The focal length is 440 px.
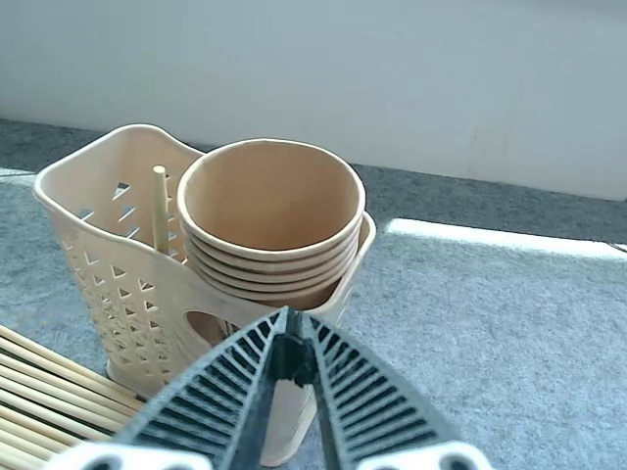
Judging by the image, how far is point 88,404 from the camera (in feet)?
0.911

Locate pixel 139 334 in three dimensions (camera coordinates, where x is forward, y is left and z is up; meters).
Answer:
(0.236, 0.098, -0.052)

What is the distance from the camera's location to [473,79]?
465 millimetres

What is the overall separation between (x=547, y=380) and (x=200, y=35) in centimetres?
44.1

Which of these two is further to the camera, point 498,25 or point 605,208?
point 605,208

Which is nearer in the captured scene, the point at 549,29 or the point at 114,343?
the point at 114,343

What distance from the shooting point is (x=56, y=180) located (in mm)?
204

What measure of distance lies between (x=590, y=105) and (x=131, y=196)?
47.4cm

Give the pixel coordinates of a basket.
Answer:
(97, 225)

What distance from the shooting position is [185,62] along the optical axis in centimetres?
46.0

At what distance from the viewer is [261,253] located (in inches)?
5.91

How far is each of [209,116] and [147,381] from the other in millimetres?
319

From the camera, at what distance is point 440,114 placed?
492mm

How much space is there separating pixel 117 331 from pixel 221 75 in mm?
314

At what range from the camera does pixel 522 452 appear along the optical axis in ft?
0.982

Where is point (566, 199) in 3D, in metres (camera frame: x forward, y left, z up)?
(0.546, -0.298, 0.045)

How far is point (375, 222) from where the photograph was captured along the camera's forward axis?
0.457m
